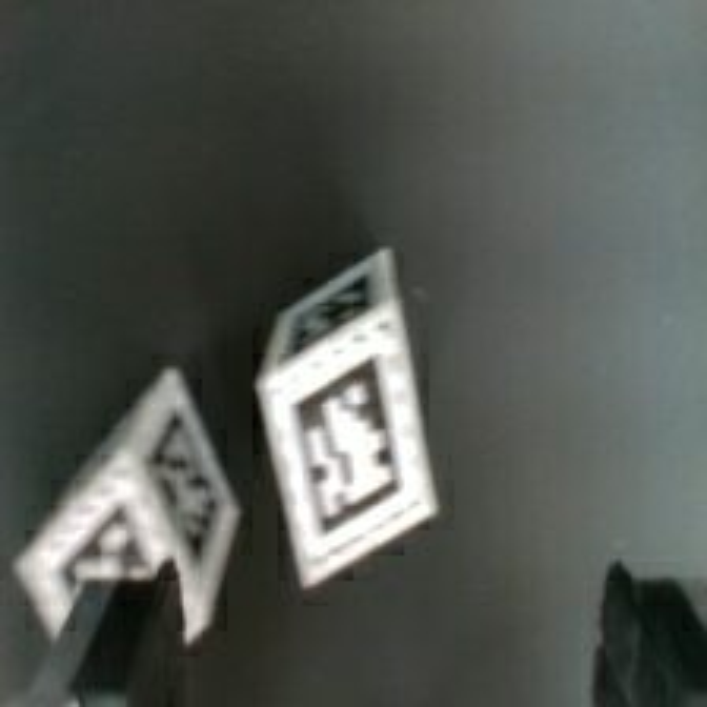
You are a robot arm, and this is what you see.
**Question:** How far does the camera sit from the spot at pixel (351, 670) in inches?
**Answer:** 6.2 inches

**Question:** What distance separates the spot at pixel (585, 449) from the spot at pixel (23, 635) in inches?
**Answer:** 6.8 inches

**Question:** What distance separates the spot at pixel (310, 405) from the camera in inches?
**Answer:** 4.3 inches

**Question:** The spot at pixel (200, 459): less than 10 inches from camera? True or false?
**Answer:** true

